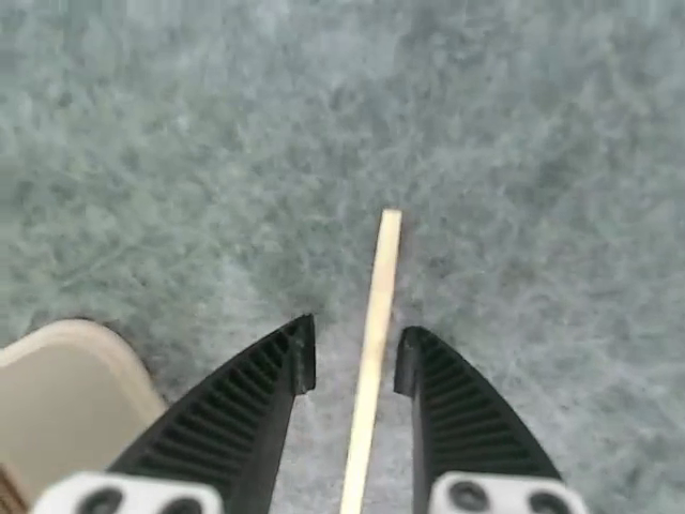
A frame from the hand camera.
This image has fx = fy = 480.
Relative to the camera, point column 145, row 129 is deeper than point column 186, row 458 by 3.6 cm.
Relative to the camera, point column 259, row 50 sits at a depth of 11.0 cm.
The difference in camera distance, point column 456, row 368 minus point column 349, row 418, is -3.1 cm.
